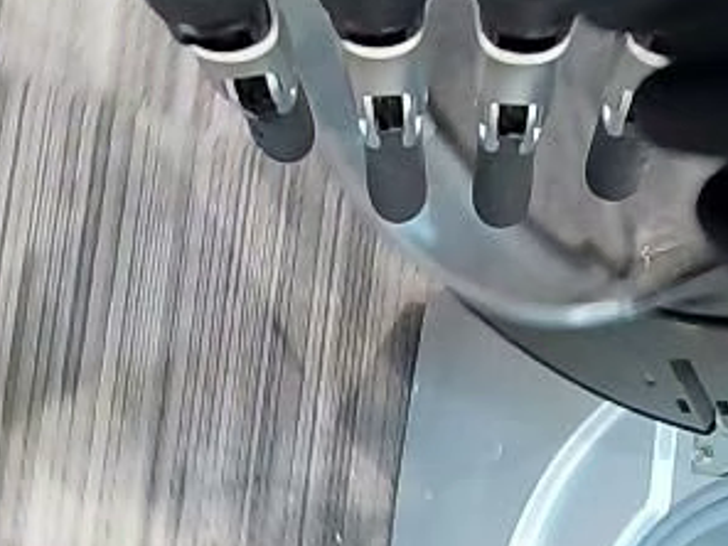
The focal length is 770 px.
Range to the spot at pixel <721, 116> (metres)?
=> Its depth is about 0.064 m.
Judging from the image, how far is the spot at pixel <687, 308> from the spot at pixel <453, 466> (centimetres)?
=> Best guess: 29.2 cm.
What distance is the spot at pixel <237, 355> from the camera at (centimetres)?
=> Roughly 62.6 cm from the viewpoint.
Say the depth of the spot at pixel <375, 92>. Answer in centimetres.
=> Depth: 15.2 cm.
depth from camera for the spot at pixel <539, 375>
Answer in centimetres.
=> I'd say 50.9 cm.
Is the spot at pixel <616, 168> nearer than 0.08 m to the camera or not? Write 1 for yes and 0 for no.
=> 0
